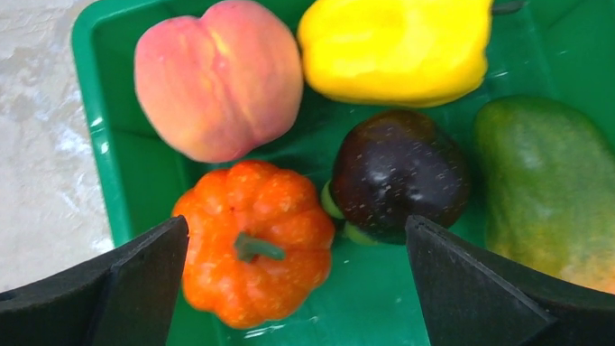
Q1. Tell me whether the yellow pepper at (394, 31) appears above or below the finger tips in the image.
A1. Above

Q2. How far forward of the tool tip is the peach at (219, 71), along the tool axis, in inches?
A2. About 2.3 inches

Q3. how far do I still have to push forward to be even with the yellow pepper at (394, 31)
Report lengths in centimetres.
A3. About 7.3 centimetres

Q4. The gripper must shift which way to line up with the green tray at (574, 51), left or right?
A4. Right

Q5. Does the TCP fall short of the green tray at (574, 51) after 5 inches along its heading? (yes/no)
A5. No

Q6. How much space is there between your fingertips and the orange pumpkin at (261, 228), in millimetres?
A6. About 32 millimetres

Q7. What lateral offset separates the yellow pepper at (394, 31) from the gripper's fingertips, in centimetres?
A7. 4.1 centimetres right

